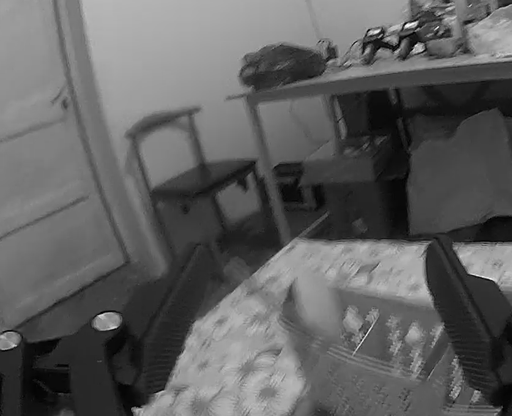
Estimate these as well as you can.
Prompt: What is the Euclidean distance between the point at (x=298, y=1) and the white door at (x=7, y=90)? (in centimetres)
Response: 193cm

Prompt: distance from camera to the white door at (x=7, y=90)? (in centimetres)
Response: 140cm

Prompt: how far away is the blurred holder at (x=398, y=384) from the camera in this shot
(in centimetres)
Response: 21cm

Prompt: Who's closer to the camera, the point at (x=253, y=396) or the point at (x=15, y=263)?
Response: The point at (x=253, y=396)

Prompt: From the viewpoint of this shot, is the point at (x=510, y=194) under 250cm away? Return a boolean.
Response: True

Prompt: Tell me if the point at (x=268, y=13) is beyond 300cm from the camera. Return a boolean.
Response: False

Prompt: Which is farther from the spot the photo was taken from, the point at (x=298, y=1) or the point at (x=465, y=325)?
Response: The point at (x=298, y=1)

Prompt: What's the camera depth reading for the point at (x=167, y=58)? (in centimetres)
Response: 169cm

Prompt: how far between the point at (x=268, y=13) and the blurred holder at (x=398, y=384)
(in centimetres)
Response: 232cm

